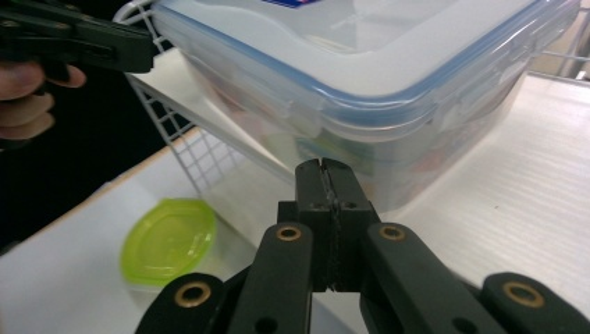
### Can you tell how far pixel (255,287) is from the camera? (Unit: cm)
5.6

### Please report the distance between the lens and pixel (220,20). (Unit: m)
0.173

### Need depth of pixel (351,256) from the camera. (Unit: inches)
3.2

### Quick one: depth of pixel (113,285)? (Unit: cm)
36.8

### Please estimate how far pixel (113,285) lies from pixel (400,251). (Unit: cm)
41.0

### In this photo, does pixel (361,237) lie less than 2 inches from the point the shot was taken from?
No.

